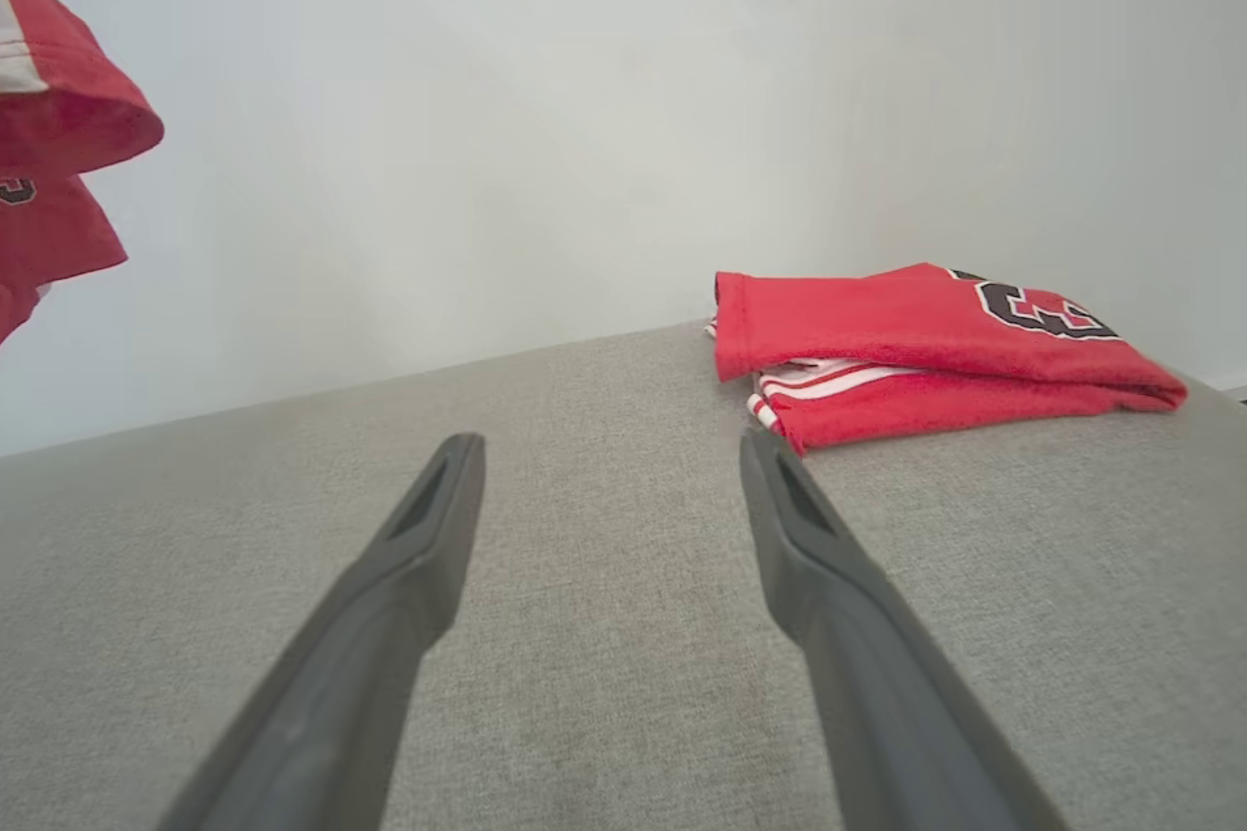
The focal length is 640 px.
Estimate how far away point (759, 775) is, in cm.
17.5
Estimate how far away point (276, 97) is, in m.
0.509
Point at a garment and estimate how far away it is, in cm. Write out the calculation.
Location: (923, 348)
Edges: (717, 363), (1128, 345)
Size in pixels = √((1128 − 717)² + (363 − 345)²) = 411 px
Actual size ≈ 21.1 cm
Depth = focal length × actual size / size in pixels = 640 × 21.1 / 411 = 32.9 cm
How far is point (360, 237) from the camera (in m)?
0.569
